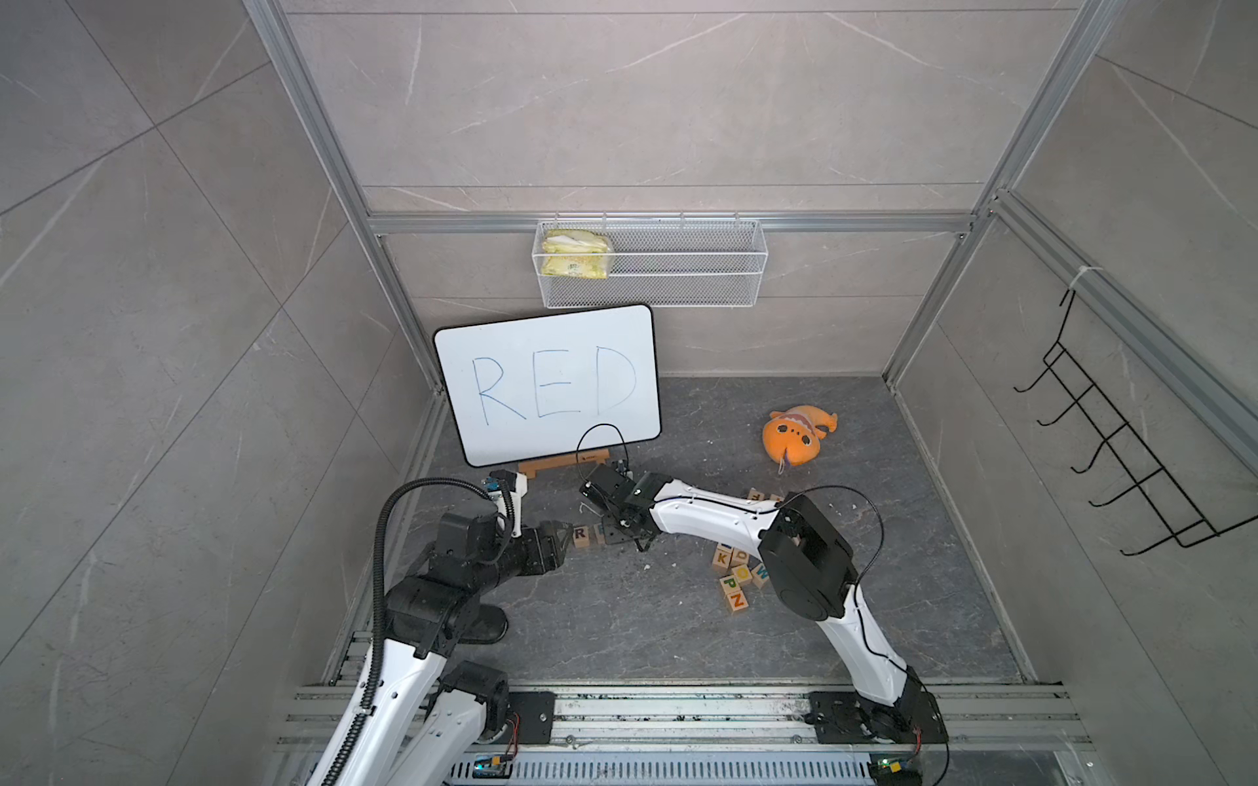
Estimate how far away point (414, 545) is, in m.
0.95
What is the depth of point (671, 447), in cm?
109.5
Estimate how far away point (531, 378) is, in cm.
94.7
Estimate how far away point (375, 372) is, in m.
1.01
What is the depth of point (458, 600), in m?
0.50
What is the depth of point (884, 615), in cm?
86.0
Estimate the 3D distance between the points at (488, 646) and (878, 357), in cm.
111.6
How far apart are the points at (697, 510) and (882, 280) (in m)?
0.76
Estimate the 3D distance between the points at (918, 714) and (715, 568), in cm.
37.8
